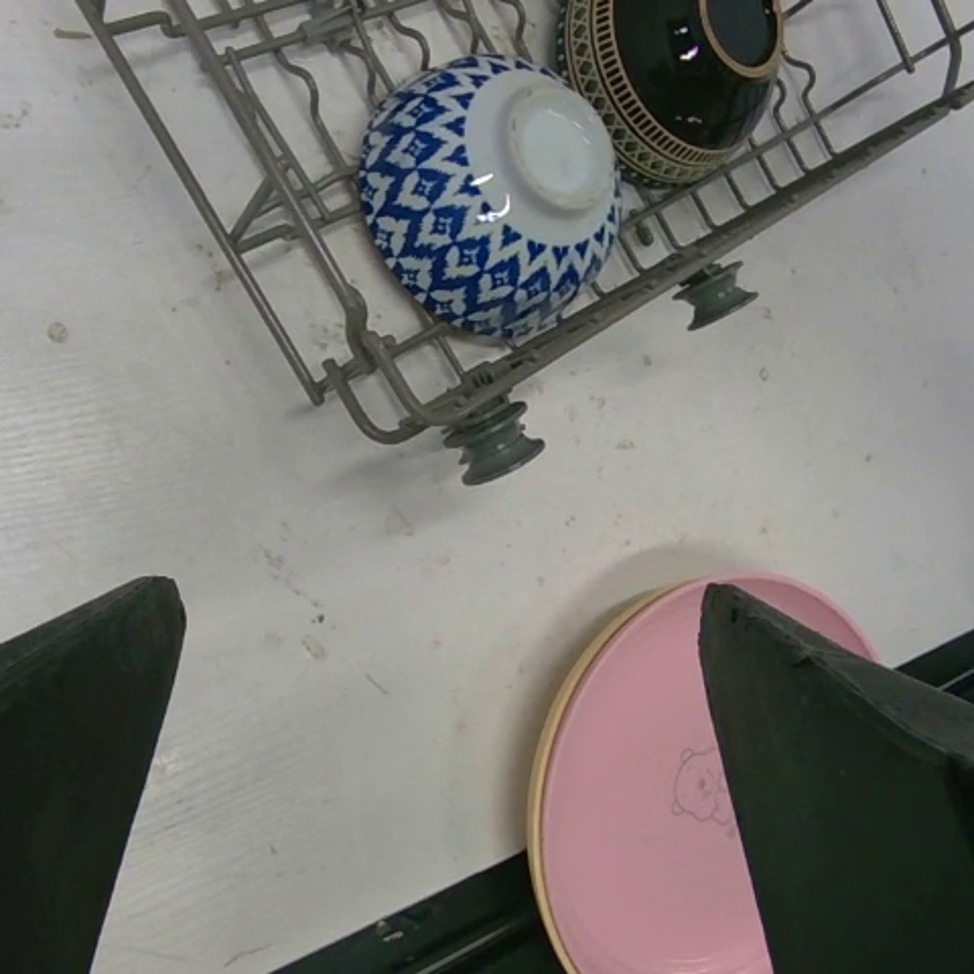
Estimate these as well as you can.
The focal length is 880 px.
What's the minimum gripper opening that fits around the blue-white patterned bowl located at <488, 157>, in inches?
About 4.1 inches
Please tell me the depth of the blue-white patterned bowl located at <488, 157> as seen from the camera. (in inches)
About 12.7 inches
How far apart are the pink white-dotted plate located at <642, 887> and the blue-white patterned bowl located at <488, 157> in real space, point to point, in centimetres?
About 30.8 centimetres
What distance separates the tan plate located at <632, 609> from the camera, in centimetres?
About 37.0 centimetres
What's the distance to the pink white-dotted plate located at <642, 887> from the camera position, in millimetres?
About 379 millimetres
